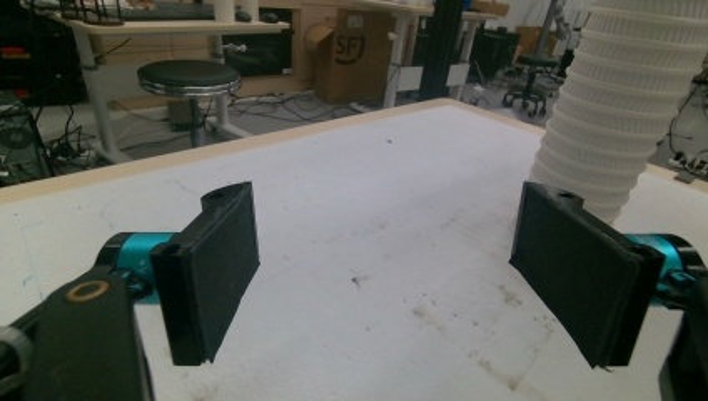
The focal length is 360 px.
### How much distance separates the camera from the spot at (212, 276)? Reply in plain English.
Approximately 7.6 cm.

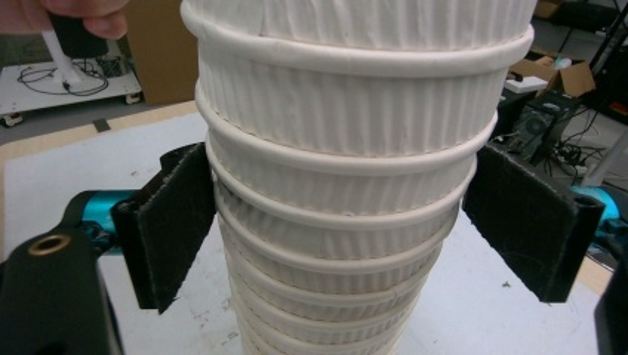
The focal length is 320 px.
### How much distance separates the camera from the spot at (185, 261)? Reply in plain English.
Approximately 8.6 cm.

